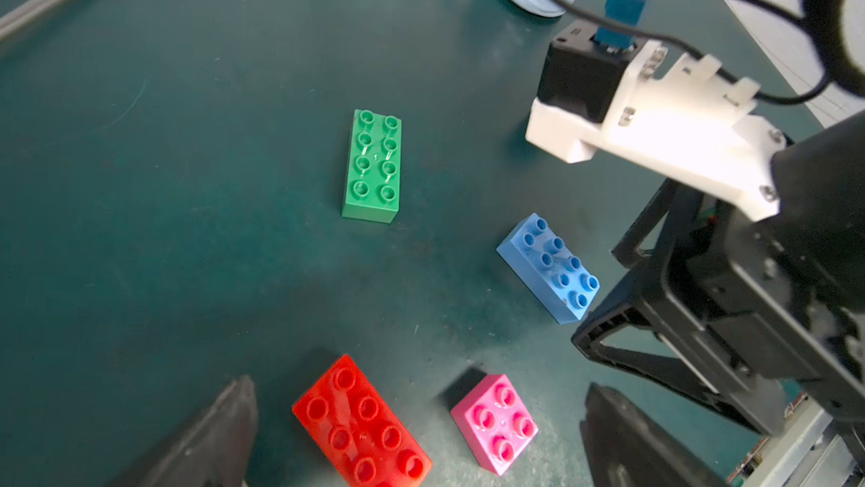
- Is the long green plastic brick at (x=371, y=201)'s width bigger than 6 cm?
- No.
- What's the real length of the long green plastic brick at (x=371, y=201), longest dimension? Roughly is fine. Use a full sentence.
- In real life, the long green plastic brick at (x=371, y=201) is about 7 cm long.
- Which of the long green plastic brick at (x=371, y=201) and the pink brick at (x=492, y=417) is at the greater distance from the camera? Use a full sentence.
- For the long green plastic brick at (x=371, y=201) versus the pink brick at (x=492, y=417), the deeper object is the long green plastic brick.
